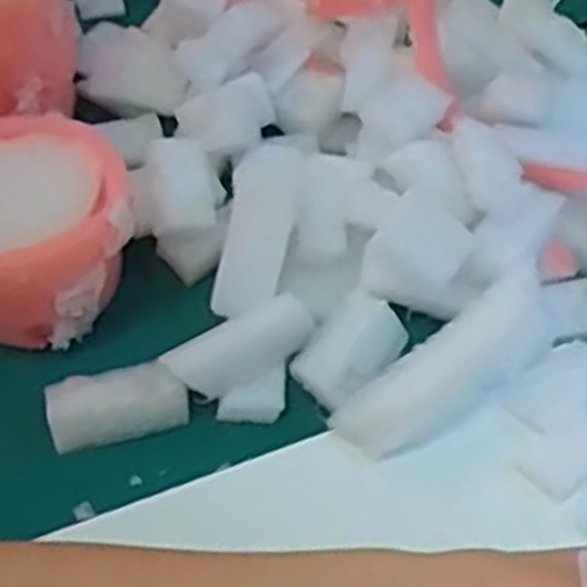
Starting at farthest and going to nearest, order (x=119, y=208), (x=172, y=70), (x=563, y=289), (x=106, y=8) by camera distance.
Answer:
(x=106, y=8), (x=172, y=70), (x=563, y=289), (x=119, y=208)

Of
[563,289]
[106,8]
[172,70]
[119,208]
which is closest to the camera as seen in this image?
[119,208]

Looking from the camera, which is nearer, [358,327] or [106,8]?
[358,327]

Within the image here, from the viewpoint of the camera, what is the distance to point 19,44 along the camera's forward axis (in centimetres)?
47.1

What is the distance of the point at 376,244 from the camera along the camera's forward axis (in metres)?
0.46

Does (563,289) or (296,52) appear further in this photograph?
(296,52)

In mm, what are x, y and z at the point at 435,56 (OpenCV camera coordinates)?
(80, -134, 518)

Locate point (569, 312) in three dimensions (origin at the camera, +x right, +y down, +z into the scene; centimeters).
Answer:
(13.9, 0.9, 47.5)

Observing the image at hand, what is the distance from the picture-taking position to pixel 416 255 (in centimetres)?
46.1

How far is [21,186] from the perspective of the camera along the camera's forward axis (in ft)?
1.45

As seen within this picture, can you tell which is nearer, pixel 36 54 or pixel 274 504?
pixel 274 504

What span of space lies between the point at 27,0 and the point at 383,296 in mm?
224

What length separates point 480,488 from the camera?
1.413 ft

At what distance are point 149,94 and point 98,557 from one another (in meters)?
0.27

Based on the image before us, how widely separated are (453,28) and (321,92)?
3.96 inches

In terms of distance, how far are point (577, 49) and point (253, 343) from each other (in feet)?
0.96

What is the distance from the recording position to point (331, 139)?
0.56 meters

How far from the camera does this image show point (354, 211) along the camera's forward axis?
0.47 metres

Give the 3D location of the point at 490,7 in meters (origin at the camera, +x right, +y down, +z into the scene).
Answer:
(0.128, -0.185, 0.590)

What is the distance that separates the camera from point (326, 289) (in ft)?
1.58

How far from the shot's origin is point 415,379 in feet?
1.42

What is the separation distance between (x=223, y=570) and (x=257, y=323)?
12.6 cm

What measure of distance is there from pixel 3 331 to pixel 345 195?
0.18 metres
